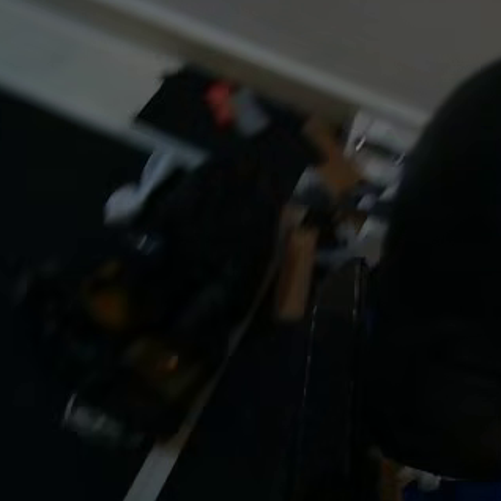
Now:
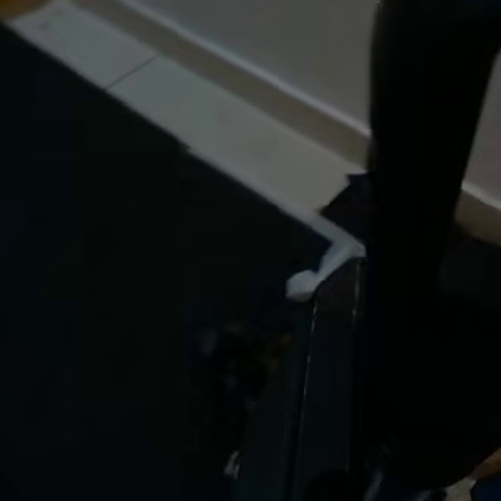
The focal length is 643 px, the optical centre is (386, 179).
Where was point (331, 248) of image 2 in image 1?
[152, 158]
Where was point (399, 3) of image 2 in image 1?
on the gripper
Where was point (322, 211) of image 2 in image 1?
[136, 118]
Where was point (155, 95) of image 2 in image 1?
out of view
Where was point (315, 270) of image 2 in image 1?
[136, 185]
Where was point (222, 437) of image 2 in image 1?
[54, 384]
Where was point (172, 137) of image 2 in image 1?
out of view
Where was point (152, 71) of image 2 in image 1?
out of view
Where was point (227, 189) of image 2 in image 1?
[19, 111]
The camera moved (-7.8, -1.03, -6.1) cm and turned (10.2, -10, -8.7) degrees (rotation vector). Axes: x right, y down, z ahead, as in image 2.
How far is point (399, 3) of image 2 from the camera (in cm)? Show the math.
Match in image 1: it moves with the camera, so can't triangulate
Depth ≈ 6.2 cm
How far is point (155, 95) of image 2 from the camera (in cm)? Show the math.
Match in image 1: out of view, so can't triangulate
Depth ≈ 106.7 cm
